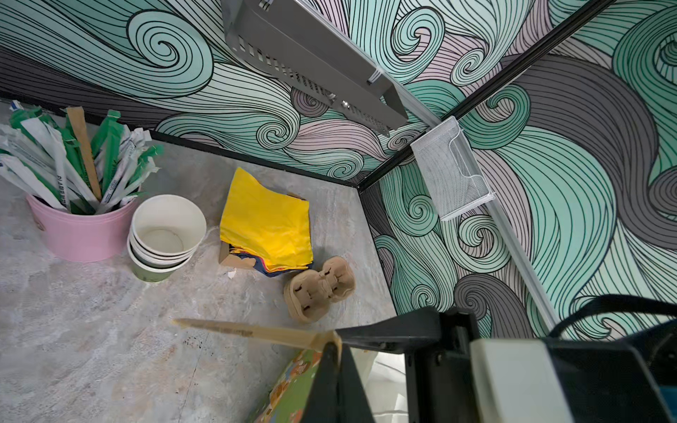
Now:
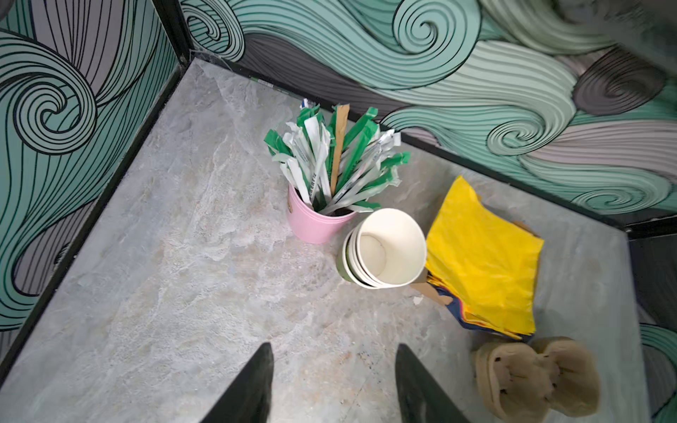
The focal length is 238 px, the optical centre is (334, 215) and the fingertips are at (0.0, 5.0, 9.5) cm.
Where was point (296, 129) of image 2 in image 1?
[11, 132]
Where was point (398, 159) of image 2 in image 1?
[152, 151]
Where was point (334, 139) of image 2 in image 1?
[75, 140]
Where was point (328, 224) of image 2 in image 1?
[99, 225]
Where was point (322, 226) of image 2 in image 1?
[95, 231]
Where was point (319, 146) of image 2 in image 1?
[53, 146]
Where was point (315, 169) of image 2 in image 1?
[58, 171]
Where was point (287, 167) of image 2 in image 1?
[9, 170]
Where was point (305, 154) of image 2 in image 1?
[40, 159]
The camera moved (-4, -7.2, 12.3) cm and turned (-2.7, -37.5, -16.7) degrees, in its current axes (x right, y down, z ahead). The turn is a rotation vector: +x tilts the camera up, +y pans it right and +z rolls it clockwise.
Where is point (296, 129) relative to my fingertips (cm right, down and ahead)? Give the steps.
Same point in image 1: (11, 132)
Lens distortion: small
Without the rotation = (11, 132) rotated by (2.7, 37.5, 16.7) degrees = (284, 112)
Parallax in y = 112 - 129 = -17 px
Pixels from centre = 112 - 215 = -103 px
Depth = (focal length * move down - pixels from centre * move ahead) / parallax = (238 * (-7.2) - (-103) * 12.3) / (-17) = (-1713.6 - (-1266.9)) / (-17) = -446.7 / (-17) = 26.3 cm
Right of the camera: about -4.2 cm
Down from the camera: about -8.9 cm
From the fingertips = (right, down, depth) - fingertips = (-4.2, -8.9, 26.3) - (0.0, 5.0, 9.5) = (-4.2, -13.9, 16.8) cm
Between the fingers? no
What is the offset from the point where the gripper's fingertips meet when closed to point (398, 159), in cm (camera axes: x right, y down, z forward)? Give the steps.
Same point in image 1: (152, 151)
Lens distortion: small
Without the rotation = (152, 151) rotated by (2.7, 37.5, 16.7) degrees = (353, 131)
Parallax in x = 353 - 398 = -45 px
Pixels from centre = 353 - 334 = 19 px
Depth = (focal length * move right - pixels from centre * move ahead) / parallax = (238 * (-4) - 19 * 12.3) / (-45) = (-952 - 233.7) / (-45) = -1185.7 / (-45) = 26.3 cm
Right of the camera: about 7.2 cm
Down from the camera: about -5.9 cm
From the fingertips = (right, down, depth) - fingertips = (7.2, -5.9, 26.3) - (0.0, 5.0, 9.5) = (7.2, -10.9, 16.8) cm
Between the fingers? no
